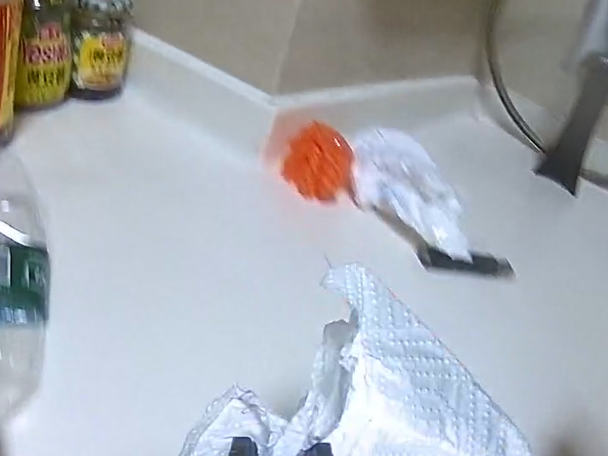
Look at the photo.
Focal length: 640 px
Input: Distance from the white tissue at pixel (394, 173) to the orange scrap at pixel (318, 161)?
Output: 2.4 in
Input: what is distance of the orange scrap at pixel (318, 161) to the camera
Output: 19.6 in
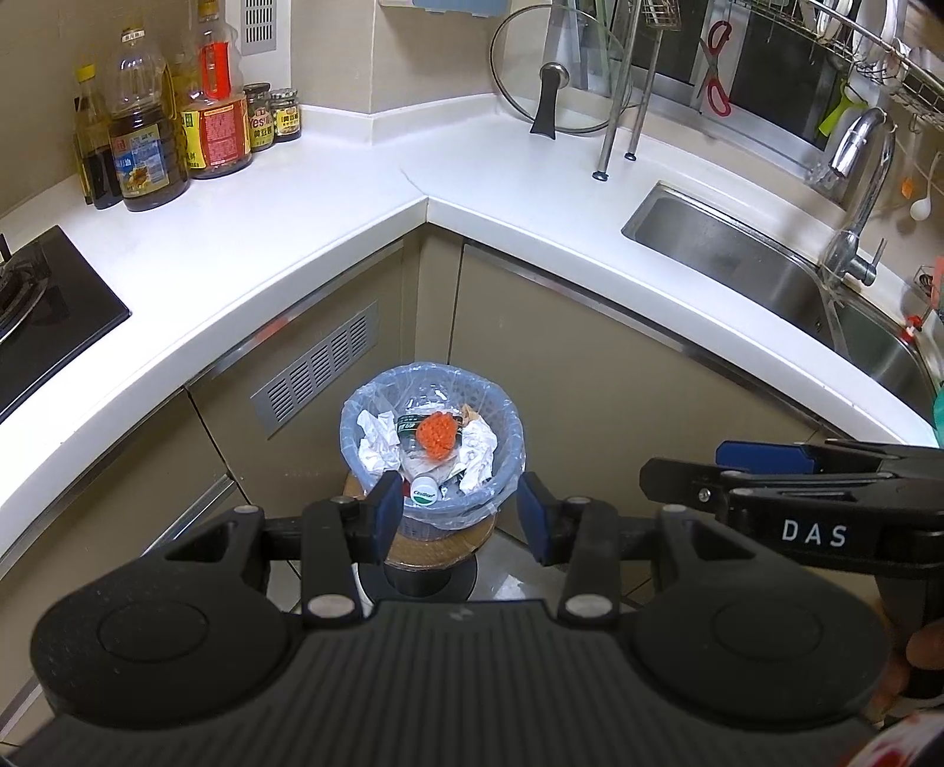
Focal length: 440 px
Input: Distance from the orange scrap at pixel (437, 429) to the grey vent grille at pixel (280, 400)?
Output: 7.9 in
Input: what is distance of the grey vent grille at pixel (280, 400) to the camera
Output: 20.0 in
